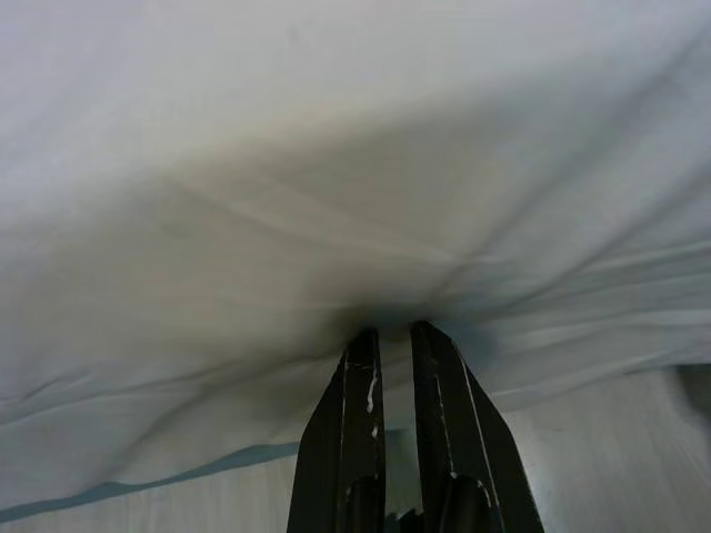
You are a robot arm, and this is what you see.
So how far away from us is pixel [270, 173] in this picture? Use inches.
2.4 in
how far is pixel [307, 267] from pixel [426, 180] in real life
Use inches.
1.0 in
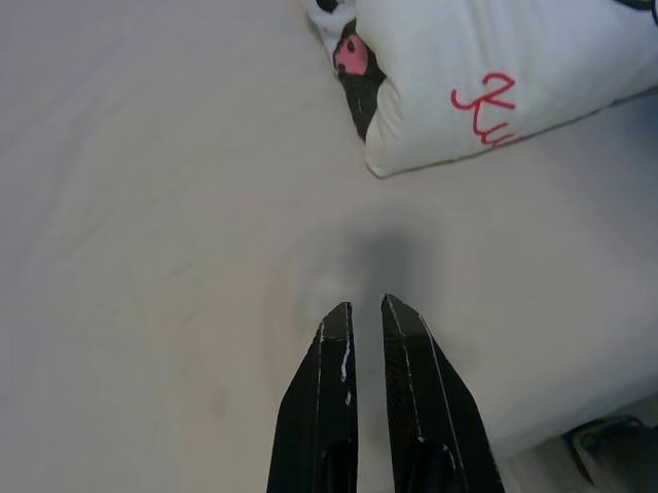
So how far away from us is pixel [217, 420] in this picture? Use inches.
14.0 in
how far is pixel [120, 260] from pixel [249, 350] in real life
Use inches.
6.9 in
